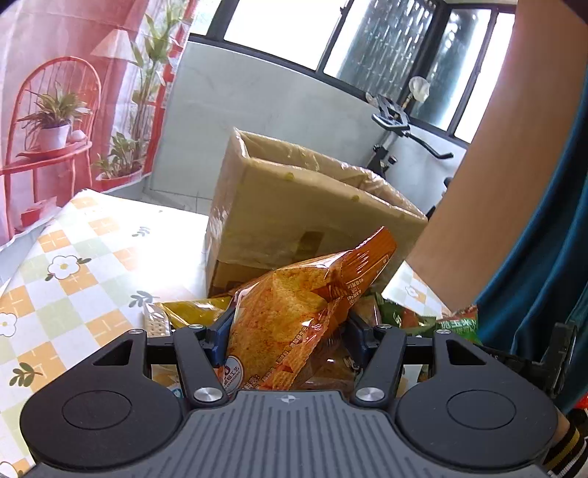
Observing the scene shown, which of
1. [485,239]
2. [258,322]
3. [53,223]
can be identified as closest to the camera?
[258,322]

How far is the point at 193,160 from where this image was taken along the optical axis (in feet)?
5.00

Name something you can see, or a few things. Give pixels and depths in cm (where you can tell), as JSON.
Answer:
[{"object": "window", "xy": [279, 33]}, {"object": "cardboard box", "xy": [294, 205], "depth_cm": 27.3}, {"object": "orange snack bag", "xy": [294, 313], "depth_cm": 11.8}]

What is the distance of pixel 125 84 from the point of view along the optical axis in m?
0.76

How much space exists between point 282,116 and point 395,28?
1.10 metres

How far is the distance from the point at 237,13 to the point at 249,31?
149 mm

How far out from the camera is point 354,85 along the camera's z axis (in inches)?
63.68

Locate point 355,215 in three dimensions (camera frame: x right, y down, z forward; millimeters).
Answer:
(73, -35, 297)

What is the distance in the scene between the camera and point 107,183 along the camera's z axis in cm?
92.0

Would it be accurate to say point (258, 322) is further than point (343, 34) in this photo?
No

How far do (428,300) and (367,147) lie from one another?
1.46 meters

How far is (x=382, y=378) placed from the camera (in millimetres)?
66

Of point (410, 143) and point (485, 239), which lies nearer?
point (485, 239)

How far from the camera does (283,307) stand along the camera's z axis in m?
0.12

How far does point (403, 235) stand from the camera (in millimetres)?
335

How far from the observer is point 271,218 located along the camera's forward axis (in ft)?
0.90

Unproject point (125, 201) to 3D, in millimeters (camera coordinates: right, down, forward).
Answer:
(-306, -87, 446)

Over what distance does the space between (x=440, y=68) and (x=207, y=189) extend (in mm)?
1785
